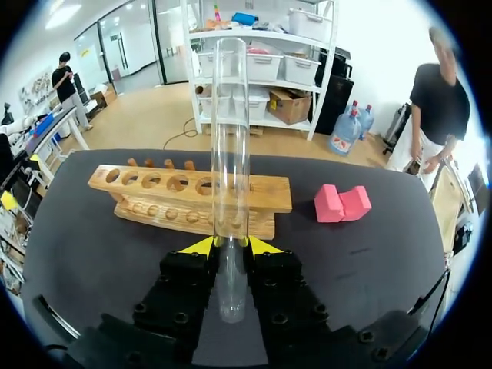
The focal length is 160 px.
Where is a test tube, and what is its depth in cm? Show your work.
Pixel: (229, 124)
Edge pixels: (212, 180), (248, 180)
Apparent size = 248 − 212 = 36 px
Actual size ≈ 2.1 cm
Distance = focal length × actual size ÷ apparent size = 160 × 2.1 ÷ 36 = 9.3 cm
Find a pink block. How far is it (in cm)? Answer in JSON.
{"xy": [328, 205], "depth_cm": 18.6}
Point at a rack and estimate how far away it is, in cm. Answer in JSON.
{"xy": [274, 122], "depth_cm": 142.6}
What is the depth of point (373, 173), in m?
0.272
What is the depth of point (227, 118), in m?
0.091
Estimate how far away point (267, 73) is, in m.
1.025
